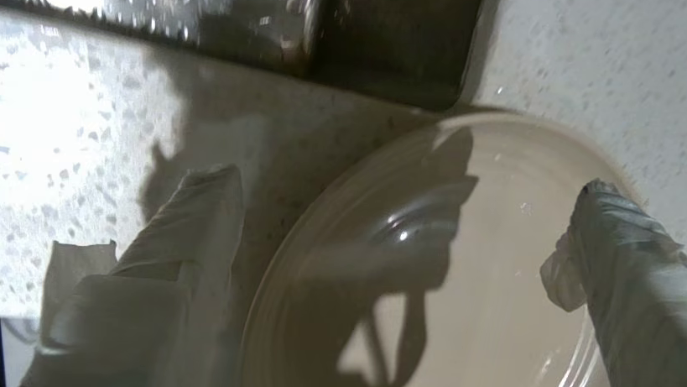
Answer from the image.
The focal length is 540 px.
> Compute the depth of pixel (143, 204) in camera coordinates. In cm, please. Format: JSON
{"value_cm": 19}
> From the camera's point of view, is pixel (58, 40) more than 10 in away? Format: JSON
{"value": false}
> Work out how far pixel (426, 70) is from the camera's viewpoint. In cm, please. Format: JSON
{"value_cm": 22}
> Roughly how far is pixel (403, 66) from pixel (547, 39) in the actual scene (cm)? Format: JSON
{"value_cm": 6}
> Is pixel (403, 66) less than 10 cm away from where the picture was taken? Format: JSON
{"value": false}
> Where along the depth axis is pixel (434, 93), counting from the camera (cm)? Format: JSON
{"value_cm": 22}
